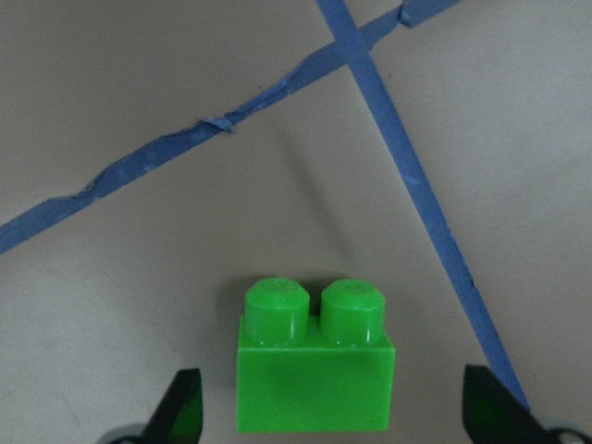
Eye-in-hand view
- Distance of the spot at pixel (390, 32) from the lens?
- The spot at pixel (390, 32) sits about 175 mm away.
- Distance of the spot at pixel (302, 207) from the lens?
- The spot at pixel (302, 207) sits about 187 mm away.
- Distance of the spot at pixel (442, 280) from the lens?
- The spot at pixel (442, 280) sits about 199 mm away.
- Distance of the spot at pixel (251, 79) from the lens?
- The spot at pixel (251, 79) sits about 174 mm away.
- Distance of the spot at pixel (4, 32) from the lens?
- The spot at pixel (4, 32) sits about 164 mm away.
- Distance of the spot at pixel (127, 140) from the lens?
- The spot at pixel (127, 140) sits about 175 mm away.
